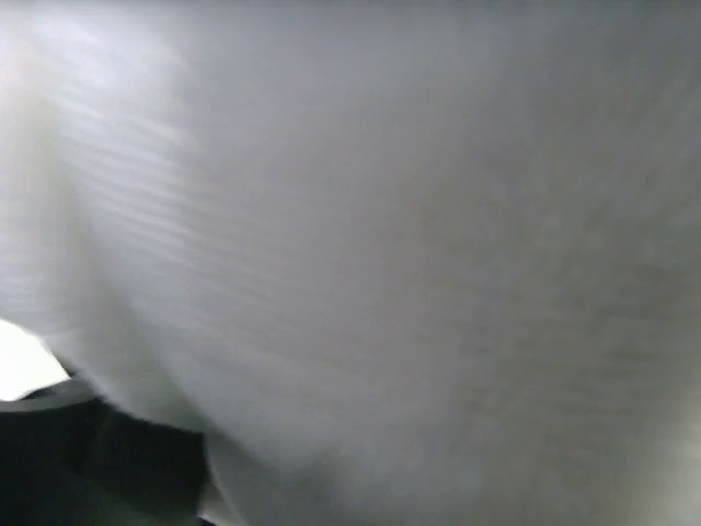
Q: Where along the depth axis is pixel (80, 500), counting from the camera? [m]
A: Approx. 0.07 m
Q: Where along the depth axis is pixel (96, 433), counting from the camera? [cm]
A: Approx. 6 cm
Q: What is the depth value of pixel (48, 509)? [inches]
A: Approx. 2 in
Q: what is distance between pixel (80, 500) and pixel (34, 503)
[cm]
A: Approx. 1 cm
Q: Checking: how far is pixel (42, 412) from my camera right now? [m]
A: Approx. 0.06 m
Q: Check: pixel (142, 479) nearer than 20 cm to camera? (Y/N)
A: Y
